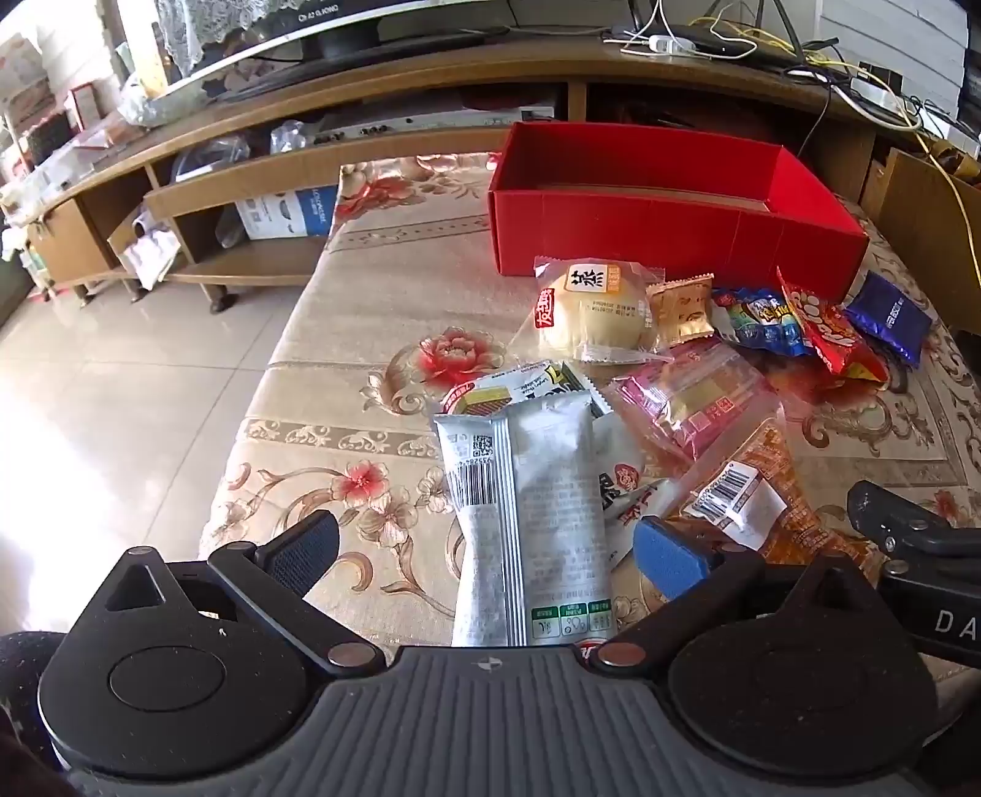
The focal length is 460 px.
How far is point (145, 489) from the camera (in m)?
0.565
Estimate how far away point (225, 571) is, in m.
0.081
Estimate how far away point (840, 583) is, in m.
0.070
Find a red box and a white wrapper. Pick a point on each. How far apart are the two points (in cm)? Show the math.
Red box: at (686, 203), depth ≈ 25.1 cm
White wrapper: at (522, 466), depth ≈ 18.5 cm
Offset in the image plane ≈ 19.1 cm
Depth offset = 25.1 - 18.5 = 6.6 cm
Total distance = sqrt(offset in the image plane^2 + depth offset^2) = sqrt(19.1^2 + 6.6^2) = 20.2 cm
